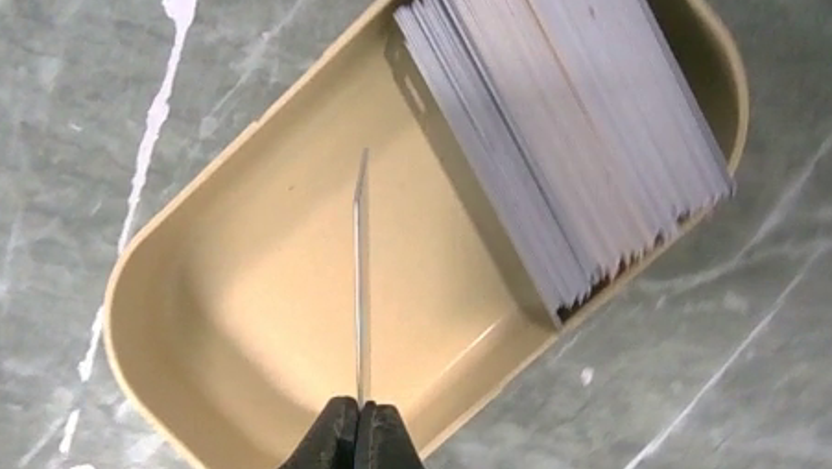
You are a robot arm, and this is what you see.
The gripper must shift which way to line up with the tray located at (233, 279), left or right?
left
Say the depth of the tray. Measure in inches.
roughly 10.5 inches
